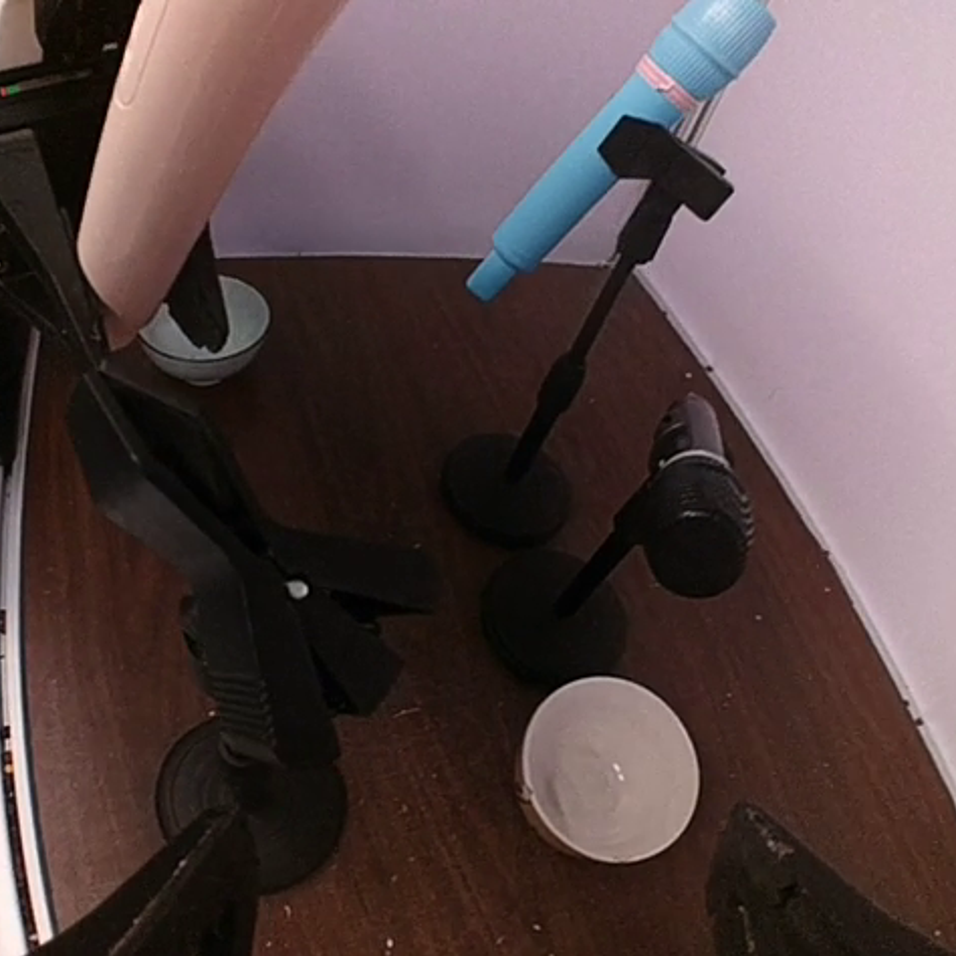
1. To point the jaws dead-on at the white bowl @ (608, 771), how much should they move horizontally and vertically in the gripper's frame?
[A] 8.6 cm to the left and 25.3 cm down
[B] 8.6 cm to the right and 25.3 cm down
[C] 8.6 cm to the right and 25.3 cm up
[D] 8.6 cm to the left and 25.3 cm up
[B] 8.6 cm to the right and 25.3 cm down
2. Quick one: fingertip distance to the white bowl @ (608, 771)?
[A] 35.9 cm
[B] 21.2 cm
[A] 35.9 cm
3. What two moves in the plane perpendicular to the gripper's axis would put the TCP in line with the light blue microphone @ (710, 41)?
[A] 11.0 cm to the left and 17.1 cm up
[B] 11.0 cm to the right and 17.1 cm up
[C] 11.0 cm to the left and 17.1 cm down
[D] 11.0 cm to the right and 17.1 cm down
[B] 11.0 cm to the right and 17.1 cm up
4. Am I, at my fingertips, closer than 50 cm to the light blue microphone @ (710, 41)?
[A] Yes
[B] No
[A] Yes
